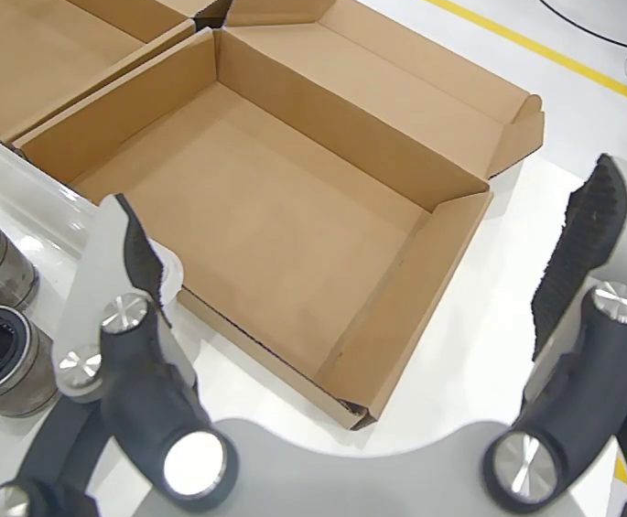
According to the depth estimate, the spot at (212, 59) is 457 mm from the camera.
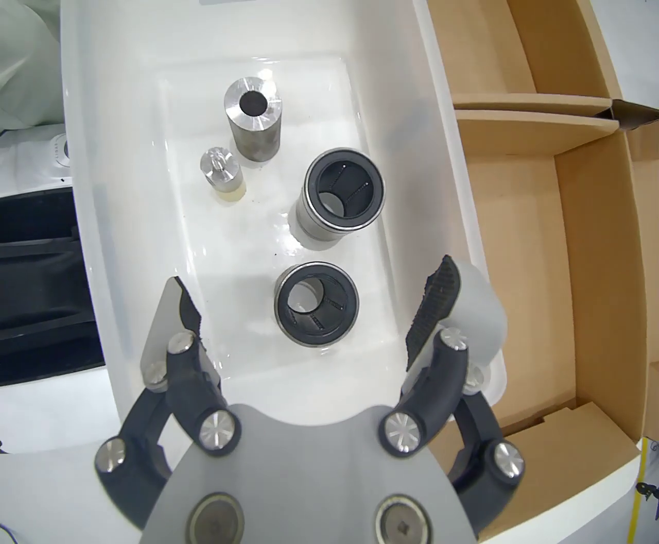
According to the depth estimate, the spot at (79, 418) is 406 mm from the camera.
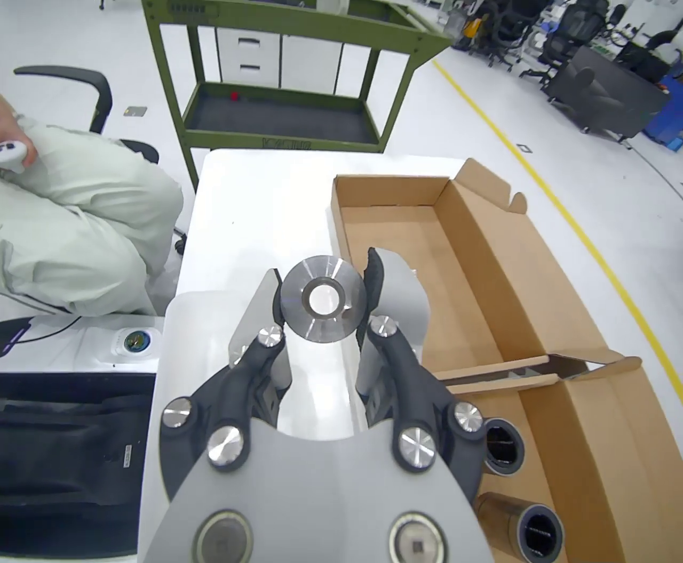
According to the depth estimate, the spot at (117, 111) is 1515 mm from the camera.
